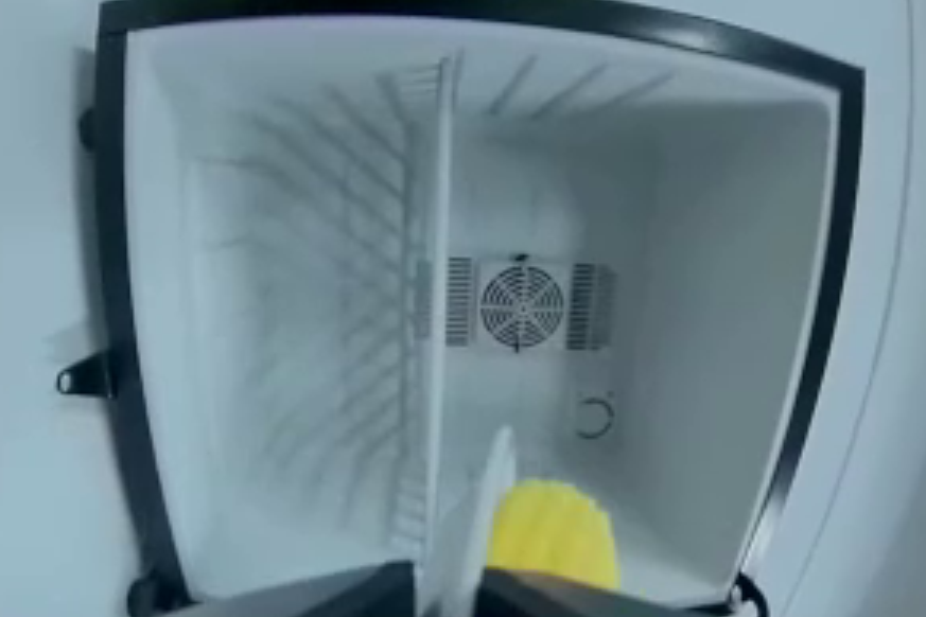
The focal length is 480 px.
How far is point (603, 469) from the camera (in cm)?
50.3
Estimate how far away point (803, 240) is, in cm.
26.9
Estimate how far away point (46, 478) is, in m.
0.220
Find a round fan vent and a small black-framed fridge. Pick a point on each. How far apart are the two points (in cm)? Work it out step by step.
Round fan vent: at (520, 303), depth ≈ 47.0 cm
Small black-framed fridge: at (402, 217), depth ≈ 44.6 cm
Difference in the image plane ≈ 13.9 cm
Depth difference = 47.0 - 44.6 = 2.4 cm
Straight-line distance = √(difference in the image plane² + depth difference²) = √(13.9² + 2.4²) = 14.1 cm
